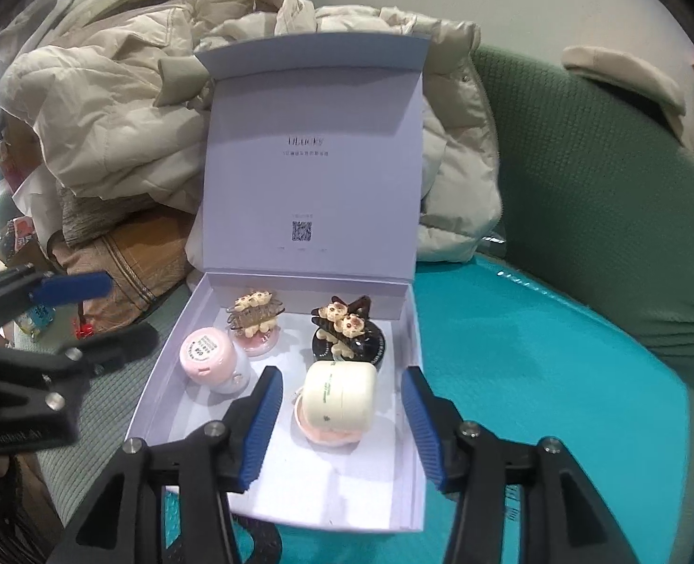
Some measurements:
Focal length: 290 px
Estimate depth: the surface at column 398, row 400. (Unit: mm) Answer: 247 millimetres
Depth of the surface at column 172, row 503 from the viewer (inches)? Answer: 6.3 inches
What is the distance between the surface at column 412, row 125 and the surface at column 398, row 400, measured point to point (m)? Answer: 0.259 metres
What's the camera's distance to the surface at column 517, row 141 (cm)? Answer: 31.9 centimetres
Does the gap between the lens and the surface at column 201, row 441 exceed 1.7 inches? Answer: yes
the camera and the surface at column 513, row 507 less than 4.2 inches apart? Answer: no
